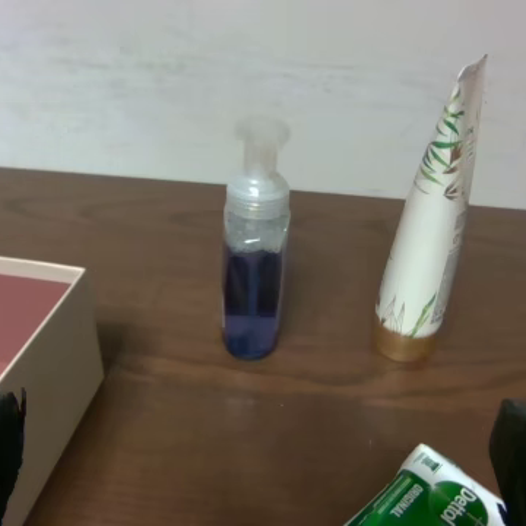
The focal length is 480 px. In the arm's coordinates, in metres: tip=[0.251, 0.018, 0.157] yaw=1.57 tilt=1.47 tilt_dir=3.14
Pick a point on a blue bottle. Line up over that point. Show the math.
Blue bottle: pixel (257, 189)
Spot straight below the gripper: below the image
Gap right in the image ≈ 0.000 m
Gap up in the image ≈ 0.218 m
Image right, in the arm's axes = (cos(yaw), sin(yaw)) = (cos(1.57), sin(1.57)) = (0.001, 1.000)
Image up, in the arm's axes = (-sin(yaw), cos(yaw)) = (-1.000, 0.001)
Move = gap right × image right + gap up × image up = 0.000 × (0.001, 1.000) + 0.218 × (-1.000, 0.001) = (-0.218, 0.000) m
Target = tip + move = (0.251, 0.018) + (-0.218, 0.000) = (0.033, 0.018) m
Length of the move = √((-0.218)² + 0.000²) = 0.218 m
Already lined up (within 0.02 m)? 0.218 ≥ 0.02, so no
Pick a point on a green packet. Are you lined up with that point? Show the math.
Green packet: pixel (433, 496)
Spot straight below the gripper: below the image
Gap right in the image ≈ 0.088 m
Gap up in the image ≈ 0.080 m
Image right, in the arm's axes = (cos(yaw), sin(yaw)) = (cos(1.57), sin(1.57)) = (0.001, 1.000)
Image up, in the arm's axes = (-sin(yaw), cos(yaw)) = (-1.000, 0.001)
Move = gap right × image right + gap up × image up = 0.088 × (0.001, 1.000) + 0.080 × (-1.000, 0.001) = (-0.080, 0.088) m
Target = tip + move = (0.251, 0.018) + (-0.080, 0.088) = (0.171, 0.106) m
Length of the move = √((-0.080)² + 0.088²) = 0.119 m
Lined up (within 0.02 m)? 0.119 ≥ 0.02, so no
